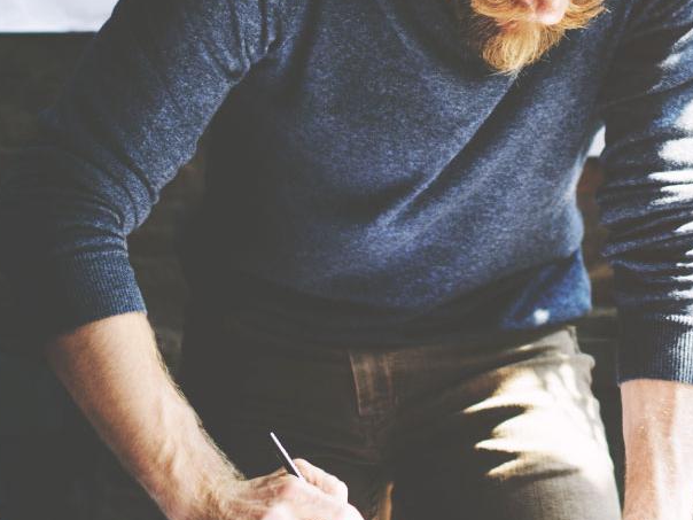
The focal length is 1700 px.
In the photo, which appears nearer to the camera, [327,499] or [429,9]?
[327,499]

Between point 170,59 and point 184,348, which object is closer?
point 170,59

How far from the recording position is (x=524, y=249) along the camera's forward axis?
2.15 meters

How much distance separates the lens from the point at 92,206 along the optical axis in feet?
6.02

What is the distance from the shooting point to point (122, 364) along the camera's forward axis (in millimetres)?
1838

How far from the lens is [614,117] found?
2.07 m

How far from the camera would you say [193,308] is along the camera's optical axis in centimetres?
227

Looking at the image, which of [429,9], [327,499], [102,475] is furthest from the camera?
[102,475]

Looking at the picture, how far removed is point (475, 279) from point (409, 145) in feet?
0.68

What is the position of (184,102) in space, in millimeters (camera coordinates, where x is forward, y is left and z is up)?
(1854, 168, 166)

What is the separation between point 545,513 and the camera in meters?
2.03

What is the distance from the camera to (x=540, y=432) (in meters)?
2.08

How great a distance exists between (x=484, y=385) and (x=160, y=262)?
111 cm

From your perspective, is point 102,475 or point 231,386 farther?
point 102,475

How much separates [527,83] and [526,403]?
393 millimetres

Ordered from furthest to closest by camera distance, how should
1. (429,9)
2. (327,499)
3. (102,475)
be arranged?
(102,475) > (429,9) > (327,499)

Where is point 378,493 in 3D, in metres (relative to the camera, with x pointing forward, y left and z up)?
(2.18, -0.04, -0.29)

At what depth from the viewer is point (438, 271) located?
211cm

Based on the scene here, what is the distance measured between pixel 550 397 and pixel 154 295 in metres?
1.15

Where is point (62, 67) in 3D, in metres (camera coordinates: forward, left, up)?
(3.08, 0.48, 0.33)

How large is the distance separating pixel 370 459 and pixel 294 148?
400mm

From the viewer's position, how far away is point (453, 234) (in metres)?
2.10

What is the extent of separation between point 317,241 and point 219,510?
0.45 metres
